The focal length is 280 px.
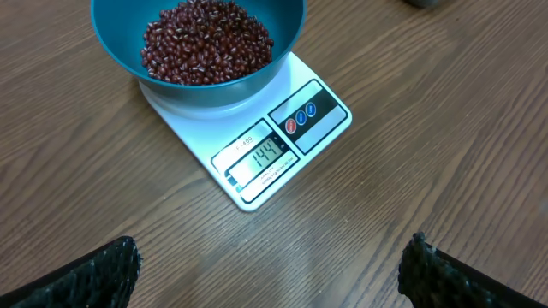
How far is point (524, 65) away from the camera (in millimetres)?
351

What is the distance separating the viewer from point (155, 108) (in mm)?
273

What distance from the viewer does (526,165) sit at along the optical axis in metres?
0.303

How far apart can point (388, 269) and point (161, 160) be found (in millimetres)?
242

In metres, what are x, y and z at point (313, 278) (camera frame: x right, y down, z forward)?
(0.034, 0.112, 0.251)

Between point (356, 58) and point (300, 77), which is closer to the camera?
point (300, 77)

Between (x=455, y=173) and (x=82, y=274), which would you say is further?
(x=455, y=173)

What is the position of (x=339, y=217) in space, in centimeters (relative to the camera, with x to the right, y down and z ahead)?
(6.2, 6.1, 27.0)

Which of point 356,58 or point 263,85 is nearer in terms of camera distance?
point 263,85

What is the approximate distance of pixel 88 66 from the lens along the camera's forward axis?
30.9cm

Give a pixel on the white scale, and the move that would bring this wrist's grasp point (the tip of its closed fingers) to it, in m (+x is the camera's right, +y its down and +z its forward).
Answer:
(282, 162), offset (0.008, -0.026, 0.174)

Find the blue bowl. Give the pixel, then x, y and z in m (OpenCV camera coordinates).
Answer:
[198,90], at (-0.055, -0.046, 0.195)

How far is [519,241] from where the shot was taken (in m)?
0.274

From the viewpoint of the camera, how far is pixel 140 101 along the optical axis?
0.298 metres

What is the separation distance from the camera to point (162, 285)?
240mm

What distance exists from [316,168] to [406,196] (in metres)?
0.096

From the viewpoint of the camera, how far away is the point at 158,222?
0.845ft

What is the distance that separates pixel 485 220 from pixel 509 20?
28.7 cm

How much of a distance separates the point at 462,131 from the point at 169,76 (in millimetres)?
316
